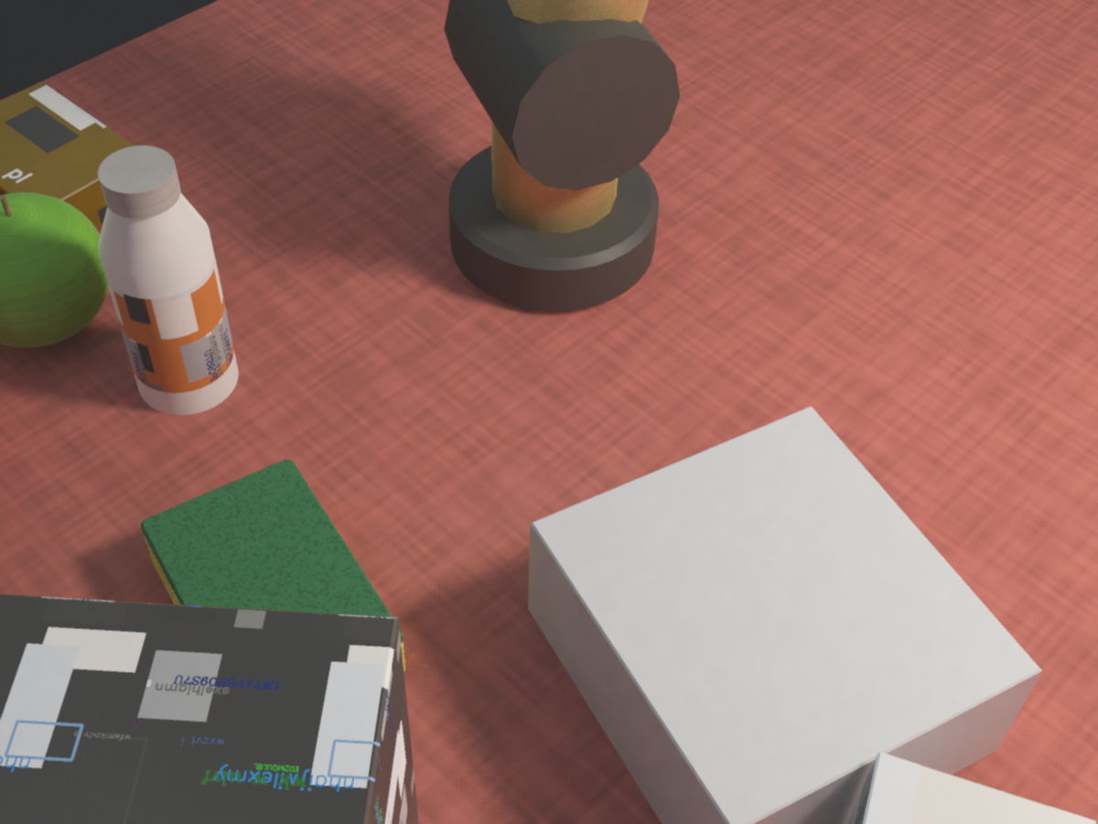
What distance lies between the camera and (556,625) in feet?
1.766

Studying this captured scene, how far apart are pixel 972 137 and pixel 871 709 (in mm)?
420

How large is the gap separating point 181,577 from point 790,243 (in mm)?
355

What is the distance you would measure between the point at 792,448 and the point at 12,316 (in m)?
0.345

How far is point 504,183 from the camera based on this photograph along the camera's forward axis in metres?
0.660

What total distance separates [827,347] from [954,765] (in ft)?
0.737

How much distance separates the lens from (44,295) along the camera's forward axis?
614mm

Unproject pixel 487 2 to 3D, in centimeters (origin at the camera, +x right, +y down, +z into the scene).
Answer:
(-2.7, -18.0, 61.2)

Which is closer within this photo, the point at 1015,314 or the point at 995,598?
the point at 995,598

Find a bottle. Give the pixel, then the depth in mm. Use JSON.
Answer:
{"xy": [165, 284], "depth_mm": 571}

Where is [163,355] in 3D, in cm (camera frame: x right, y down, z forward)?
(-16.7, -2.4, 60.1)

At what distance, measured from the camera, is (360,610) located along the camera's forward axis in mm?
532

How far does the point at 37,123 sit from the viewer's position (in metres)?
0.724

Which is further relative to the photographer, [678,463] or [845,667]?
[678,463]

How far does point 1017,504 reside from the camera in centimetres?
60.9

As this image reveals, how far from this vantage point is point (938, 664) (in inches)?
19.14

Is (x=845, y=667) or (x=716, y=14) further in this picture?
(x=716, y=14)

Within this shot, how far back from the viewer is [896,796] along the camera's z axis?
0.445 m
